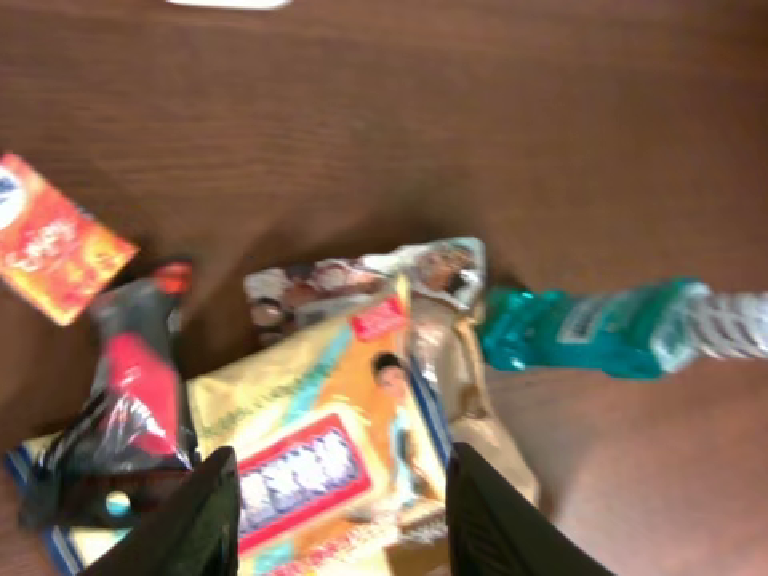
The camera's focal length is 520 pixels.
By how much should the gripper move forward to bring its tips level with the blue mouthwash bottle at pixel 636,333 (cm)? 16.9
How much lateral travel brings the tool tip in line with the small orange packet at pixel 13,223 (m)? 0.154 to the left
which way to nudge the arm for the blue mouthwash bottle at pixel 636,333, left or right right
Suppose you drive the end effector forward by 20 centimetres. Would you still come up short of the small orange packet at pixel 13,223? nope
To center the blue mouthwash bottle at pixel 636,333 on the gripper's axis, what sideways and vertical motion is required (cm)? 15.6 to the right, 7.2 down
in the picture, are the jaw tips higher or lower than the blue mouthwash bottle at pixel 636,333 lower
